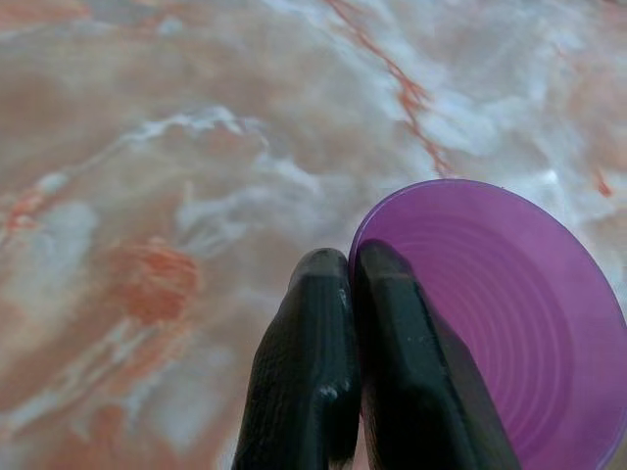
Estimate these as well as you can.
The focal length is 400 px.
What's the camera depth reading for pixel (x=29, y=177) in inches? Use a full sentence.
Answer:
The depth at pixel (x=29, y=177) is 7.8 in.
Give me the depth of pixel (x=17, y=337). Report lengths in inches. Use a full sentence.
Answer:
The distance from the camera to pixel (x=17, y=337) comes out to 6.2 in.
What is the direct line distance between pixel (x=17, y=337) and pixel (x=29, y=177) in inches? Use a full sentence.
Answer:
The Euclidean distance from pixel (x=17, y=337) to pixel (x=29, y=177) measures 3.3 in.
